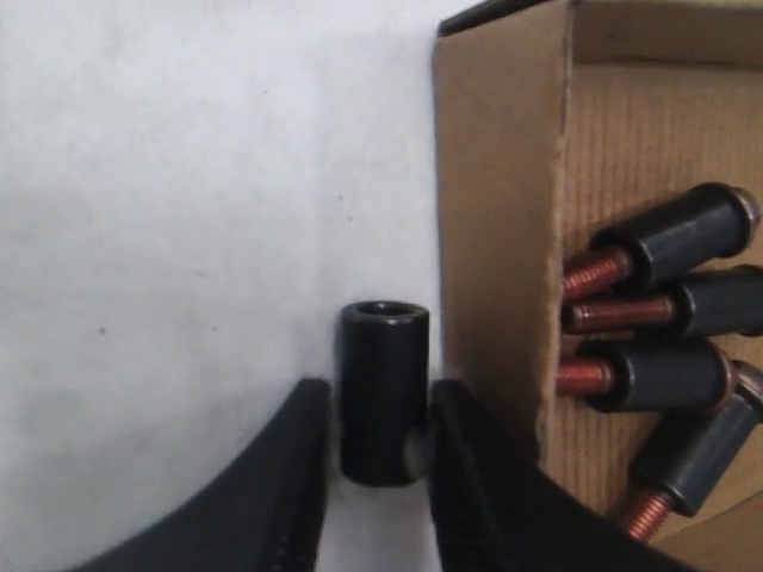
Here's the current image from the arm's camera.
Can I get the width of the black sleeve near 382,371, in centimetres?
1.7 cm.
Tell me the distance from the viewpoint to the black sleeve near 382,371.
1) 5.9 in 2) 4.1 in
2)
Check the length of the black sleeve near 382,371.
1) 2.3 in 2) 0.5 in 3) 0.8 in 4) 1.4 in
4)
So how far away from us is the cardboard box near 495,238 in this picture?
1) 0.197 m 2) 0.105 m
2)
